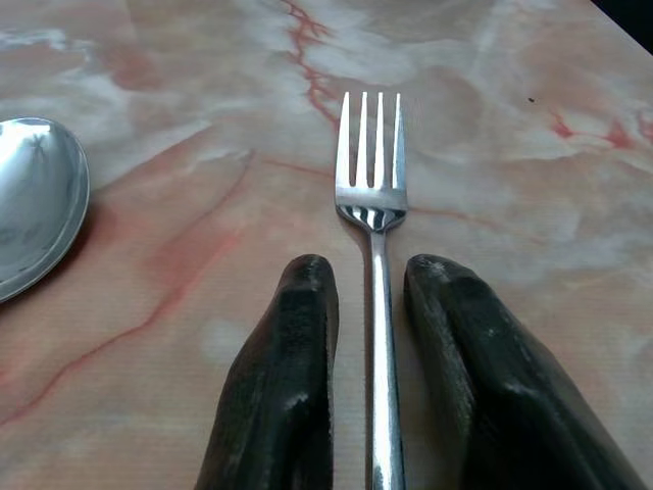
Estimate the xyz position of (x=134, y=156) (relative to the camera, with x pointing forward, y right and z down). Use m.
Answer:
(0.145, -0.068, -0.030)

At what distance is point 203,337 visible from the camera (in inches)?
4.01

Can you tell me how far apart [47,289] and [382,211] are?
0.312ft

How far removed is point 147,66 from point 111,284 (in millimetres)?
121

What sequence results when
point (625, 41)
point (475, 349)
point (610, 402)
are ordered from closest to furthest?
point (475, 349)
point (610, 402)
point (625, 41)

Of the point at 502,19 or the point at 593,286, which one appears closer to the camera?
the point at 593,286

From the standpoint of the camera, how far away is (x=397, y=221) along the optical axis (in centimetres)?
12.7

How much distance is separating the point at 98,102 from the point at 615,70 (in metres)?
0.245

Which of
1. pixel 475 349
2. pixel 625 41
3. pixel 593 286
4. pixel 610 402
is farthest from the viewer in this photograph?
pixel 625 41

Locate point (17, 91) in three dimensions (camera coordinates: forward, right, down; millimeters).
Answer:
(168, -126, -61)

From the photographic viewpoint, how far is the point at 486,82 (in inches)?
7.58

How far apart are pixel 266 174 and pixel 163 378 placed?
7.4 cm

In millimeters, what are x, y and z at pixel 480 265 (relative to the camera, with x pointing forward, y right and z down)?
(119, 44, 7)

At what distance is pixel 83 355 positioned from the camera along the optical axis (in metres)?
0.097

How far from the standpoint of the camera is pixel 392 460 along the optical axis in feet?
0.266

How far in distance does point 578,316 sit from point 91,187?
15.1 centimetres

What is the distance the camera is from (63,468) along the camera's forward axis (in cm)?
8.2

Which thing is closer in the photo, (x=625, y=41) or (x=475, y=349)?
(x=475, y=349)

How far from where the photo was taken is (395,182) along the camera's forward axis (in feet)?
0.453

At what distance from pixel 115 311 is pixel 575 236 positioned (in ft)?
0.448

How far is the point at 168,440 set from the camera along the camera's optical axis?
0.086 metres

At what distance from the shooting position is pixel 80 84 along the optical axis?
174 millimetres

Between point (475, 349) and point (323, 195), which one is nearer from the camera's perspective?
point (475, 349)
